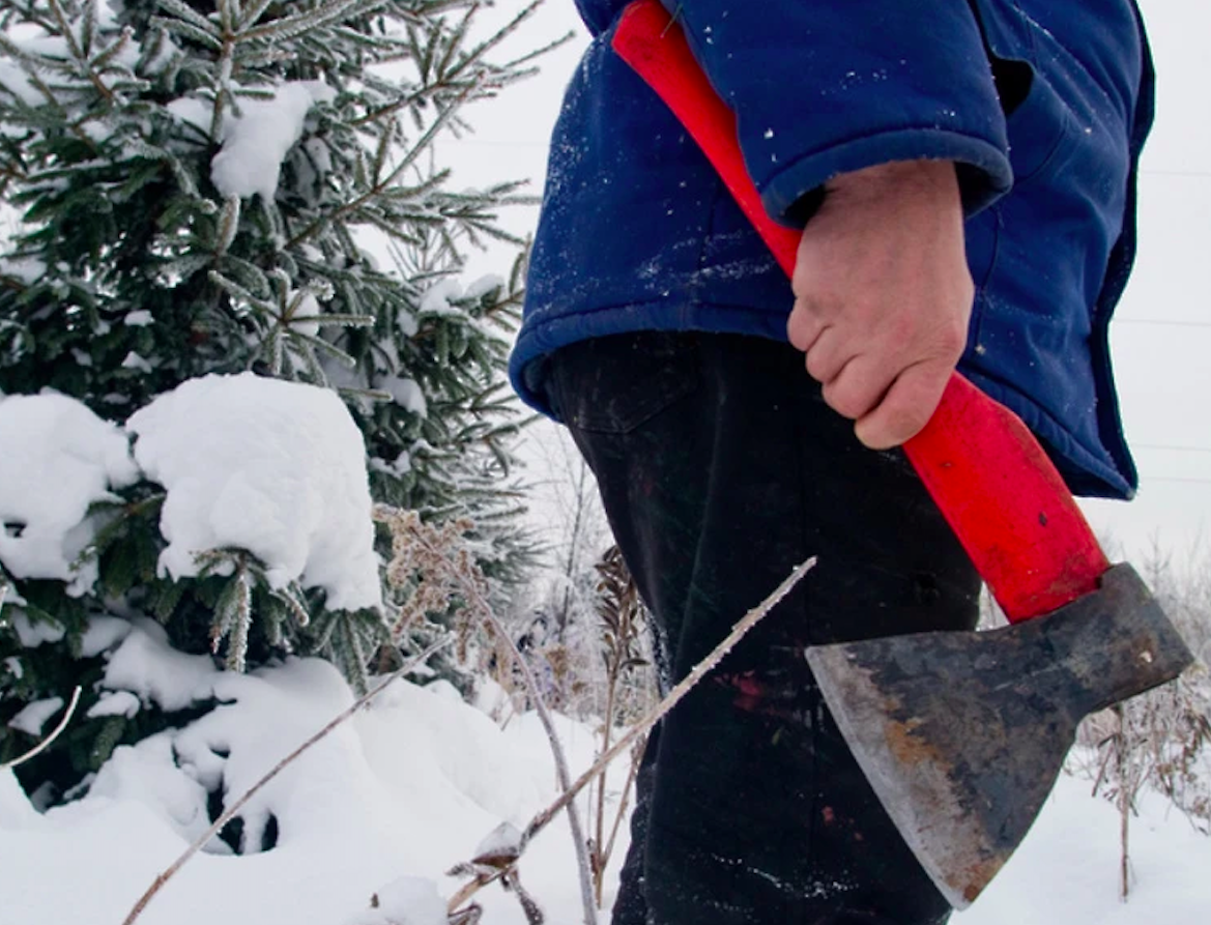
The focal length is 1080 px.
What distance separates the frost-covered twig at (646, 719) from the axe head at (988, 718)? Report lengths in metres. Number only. 0.173
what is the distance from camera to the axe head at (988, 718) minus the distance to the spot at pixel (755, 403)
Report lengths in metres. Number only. -0.092
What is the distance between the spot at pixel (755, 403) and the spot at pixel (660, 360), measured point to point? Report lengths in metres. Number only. 0.076
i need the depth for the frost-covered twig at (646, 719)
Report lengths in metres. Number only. 0.496
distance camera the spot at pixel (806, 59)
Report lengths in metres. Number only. 0.540
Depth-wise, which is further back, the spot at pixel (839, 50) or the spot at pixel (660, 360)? spot at pixel (660, 360)
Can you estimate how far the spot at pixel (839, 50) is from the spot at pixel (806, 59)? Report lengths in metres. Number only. 0.017
